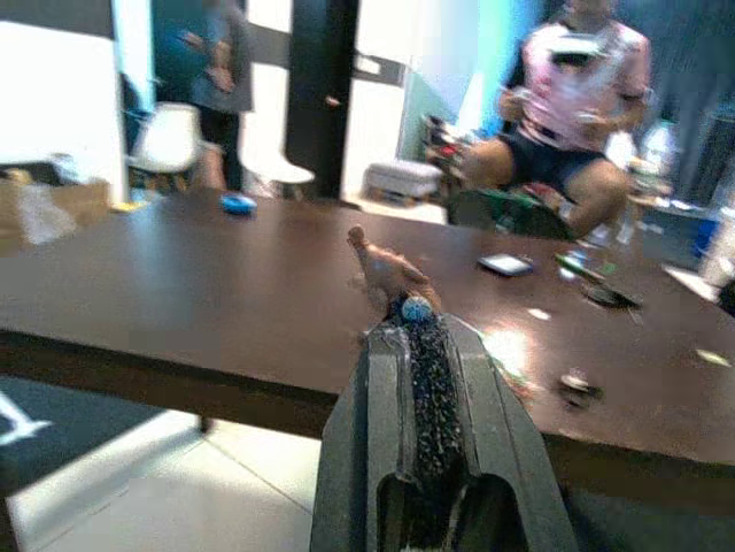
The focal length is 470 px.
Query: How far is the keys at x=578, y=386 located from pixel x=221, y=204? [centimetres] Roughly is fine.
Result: 78
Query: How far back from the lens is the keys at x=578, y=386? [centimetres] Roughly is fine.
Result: 46
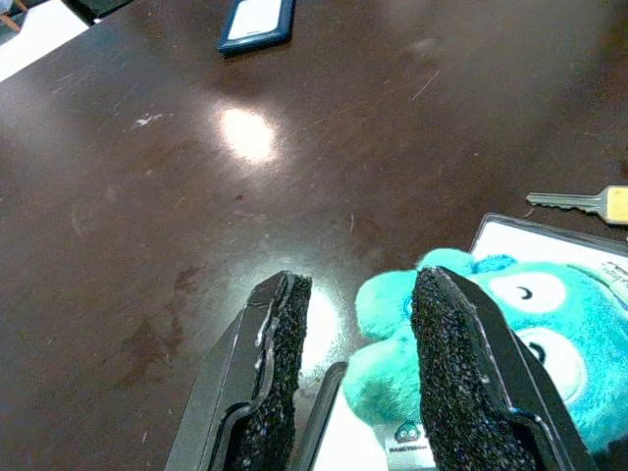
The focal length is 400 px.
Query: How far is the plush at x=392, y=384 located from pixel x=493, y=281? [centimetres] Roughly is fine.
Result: 5
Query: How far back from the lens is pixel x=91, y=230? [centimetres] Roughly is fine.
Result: 30
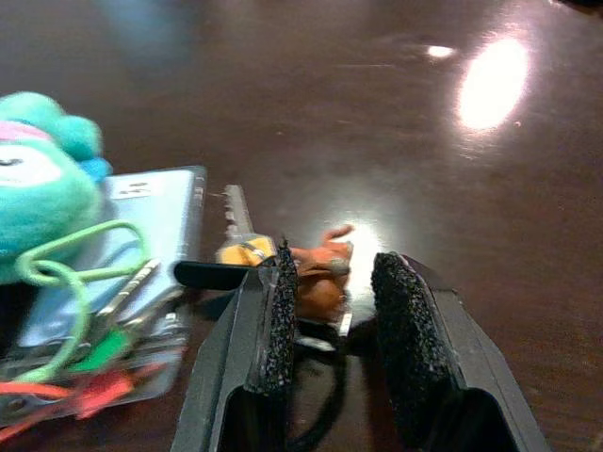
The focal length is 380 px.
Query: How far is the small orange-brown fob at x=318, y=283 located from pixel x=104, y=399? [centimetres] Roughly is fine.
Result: 7
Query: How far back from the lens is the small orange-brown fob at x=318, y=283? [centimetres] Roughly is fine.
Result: 12
